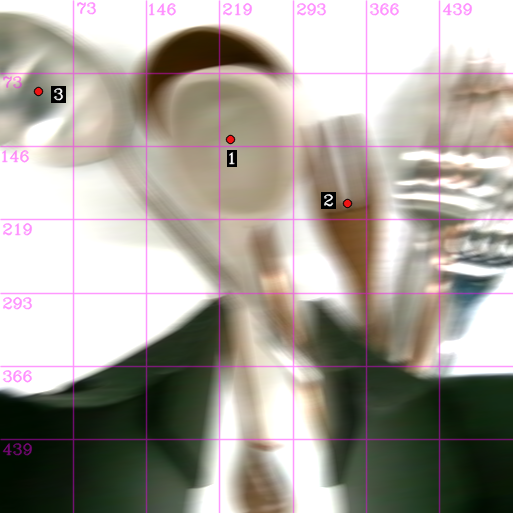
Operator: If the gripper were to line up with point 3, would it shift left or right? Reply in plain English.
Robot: The side of the gripper that point 3 is on is the left.
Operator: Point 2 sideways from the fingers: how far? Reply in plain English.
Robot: To be in line with point 2, the fingertips should slide 31 mm right.
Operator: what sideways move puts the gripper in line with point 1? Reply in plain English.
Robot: Measured sideways from the fingers, the position of point 1 is 9 mm left.
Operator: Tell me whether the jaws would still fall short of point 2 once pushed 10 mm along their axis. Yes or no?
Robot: Yes.
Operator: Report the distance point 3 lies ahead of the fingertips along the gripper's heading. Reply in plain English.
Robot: Measured along the approach axis, the fingertips are short of point 3 by 49 mm.
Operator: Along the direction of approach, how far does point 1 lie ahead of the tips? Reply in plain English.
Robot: Along the tool axis, point 1 sits beyond the tool tip by 25 mm.
